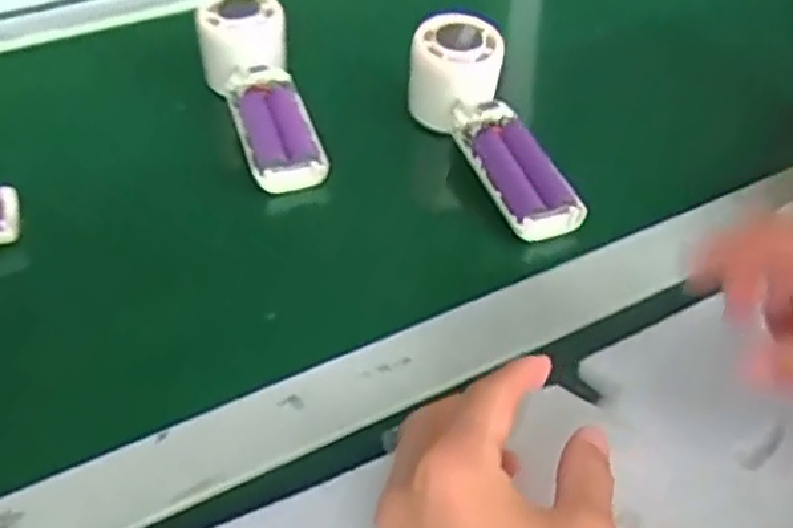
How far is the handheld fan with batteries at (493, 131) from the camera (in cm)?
51.4
